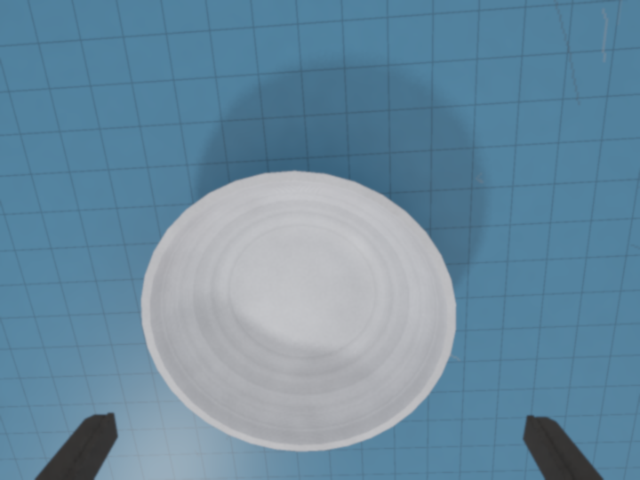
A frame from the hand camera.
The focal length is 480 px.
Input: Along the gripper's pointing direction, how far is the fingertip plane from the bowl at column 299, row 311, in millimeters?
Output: Roughly 112 mm.
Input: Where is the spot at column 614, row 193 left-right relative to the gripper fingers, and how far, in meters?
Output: About 0.112 m right, I think.
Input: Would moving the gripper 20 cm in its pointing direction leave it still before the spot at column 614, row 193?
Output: No.
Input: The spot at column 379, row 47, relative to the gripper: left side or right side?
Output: Right, as far as I can tell.
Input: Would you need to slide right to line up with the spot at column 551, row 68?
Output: Yes.
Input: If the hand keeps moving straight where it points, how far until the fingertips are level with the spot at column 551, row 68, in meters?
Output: 0.113 m more.
